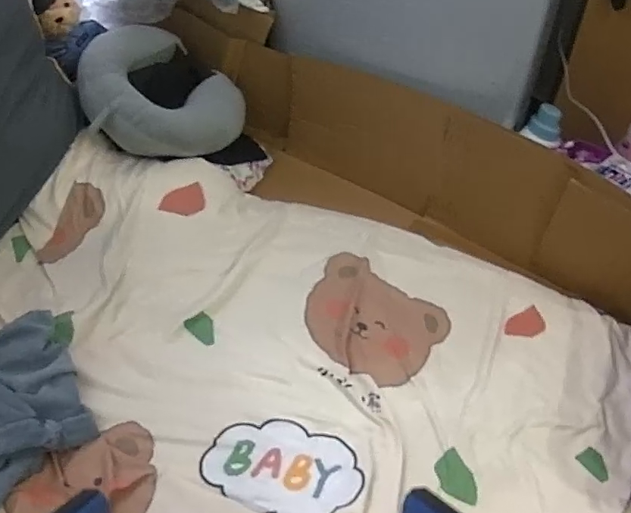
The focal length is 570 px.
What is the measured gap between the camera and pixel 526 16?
75.1 centimetres

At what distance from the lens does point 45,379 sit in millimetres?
587

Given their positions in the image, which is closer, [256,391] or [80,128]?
[256,391]

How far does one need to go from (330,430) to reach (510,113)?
1.937 feet

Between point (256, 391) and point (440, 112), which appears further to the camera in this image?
point (440, 112)

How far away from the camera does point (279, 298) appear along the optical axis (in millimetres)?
772

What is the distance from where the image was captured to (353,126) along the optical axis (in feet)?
3.161

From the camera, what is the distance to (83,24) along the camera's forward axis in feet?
2.901

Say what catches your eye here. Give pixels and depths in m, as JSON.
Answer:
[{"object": "grey neck pillow", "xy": [161, 101], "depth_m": 0.878}, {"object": "small toy bear", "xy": [59, 10], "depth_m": 0.817}, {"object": "cream bear-print sheet", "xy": [335, 256], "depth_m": 0.844}]

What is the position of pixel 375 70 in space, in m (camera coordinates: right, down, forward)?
(0.107, -0.323, 0.925)

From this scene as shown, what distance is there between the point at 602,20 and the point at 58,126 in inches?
38.02

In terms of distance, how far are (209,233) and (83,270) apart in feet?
0.635

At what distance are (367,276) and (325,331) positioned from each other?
0.127m

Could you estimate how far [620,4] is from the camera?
823mm

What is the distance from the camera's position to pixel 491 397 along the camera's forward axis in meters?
0.701

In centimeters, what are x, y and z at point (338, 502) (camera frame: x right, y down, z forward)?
(2.9, 26.7, 56.6)

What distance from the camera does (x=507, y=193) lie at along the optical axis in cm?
86.2
